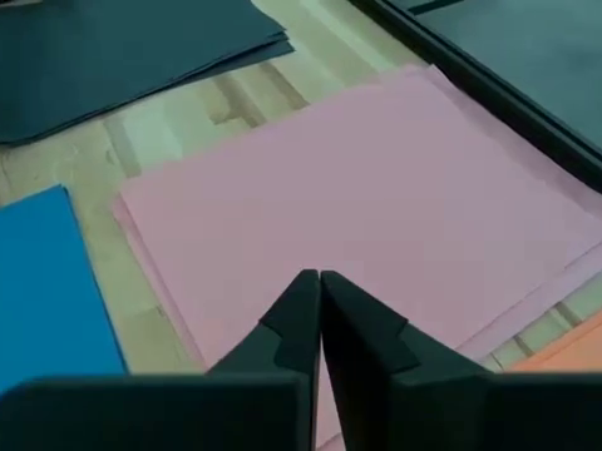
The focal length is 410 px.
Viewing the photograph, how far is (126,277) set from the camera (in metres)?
0.28

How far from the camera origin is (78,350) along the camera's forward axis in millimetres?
245

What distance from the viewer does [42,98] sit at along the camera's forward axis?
37.6 cm

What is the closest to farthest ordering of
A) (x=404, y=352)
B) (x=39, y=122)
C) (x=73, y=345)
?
(x=404, y=352)
(x=73, y=345)
(x=39, y=122)

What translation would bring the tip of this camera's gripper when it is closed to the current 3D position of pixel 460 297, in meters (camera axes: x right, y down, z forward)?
(0.099, 0.029, 0.163)

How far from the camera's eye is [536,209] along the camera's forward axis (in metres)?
0.31

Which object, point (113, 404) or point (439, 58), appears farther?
point (439, 58)

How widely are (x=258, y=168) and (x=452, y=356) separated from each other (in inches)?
11.09

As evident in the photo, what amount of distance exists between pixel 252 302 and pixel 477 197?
0.19 metres

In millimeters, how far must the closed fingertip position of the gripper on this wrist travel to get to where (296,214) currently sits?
201

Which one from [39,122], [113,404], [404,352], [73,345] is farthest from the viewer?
[39,122]

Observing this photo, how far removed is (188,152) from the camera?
0.34 meters

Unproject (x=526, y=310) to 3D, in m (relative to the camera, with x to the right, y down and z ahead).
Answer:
(0.145, 0.055, 0.269)

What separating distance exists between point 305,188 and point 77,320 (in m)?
0.19

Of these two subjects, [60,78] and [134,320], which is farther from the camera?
[60,78]

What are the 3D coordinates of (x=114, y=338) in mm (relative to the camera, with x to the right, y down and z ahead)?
(-118, 71, 251)

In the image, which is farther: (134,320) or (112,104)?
(112,104)

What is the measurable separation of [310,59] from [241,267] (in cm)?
25.2

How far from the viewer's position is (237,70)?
409 millimetres

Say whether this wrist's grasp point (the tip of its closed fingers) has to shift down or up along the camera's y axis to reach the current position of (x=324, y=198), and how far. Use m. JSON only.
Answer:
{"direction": "up", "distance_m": 0.040}

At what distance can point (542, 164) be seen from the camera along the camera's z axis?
13.37 inches

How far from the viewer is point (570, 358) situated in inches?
9.86

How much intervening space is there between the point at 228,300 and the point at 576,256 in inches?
9.53

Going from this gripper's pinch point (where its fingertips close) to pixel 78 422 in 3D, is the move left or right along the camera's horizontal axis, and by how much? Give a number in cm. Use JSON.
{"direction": "left", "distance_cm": 2.5}

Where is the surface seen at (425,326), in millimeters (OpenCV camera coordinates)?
(78, 64, 261)

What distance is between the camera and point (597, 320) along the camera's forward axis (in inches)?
10.45

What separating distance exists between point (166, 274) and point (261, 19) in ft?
1.09
